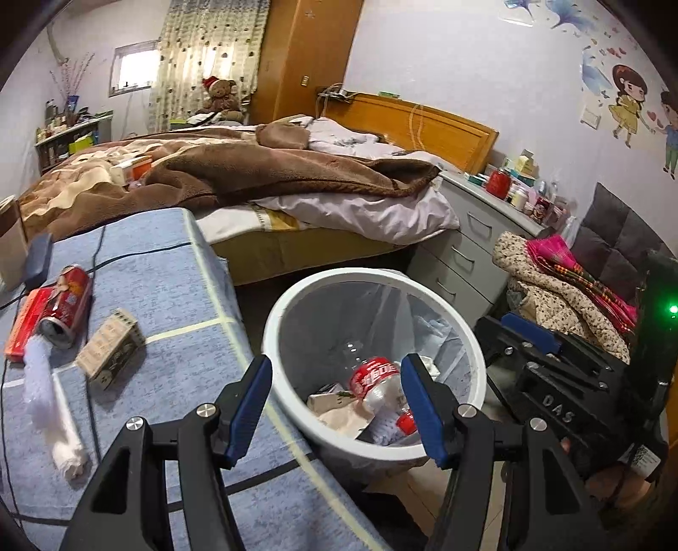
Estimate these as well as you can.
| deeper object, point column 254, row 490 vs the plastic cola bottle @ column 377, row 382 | the plastic cola bottle @ column 377, row 382 |
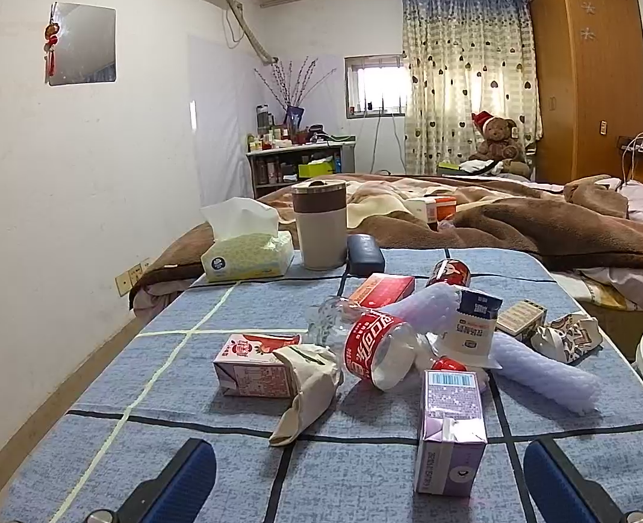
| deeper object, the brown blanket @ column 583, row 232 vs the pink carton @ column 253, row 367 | the brown blanket |
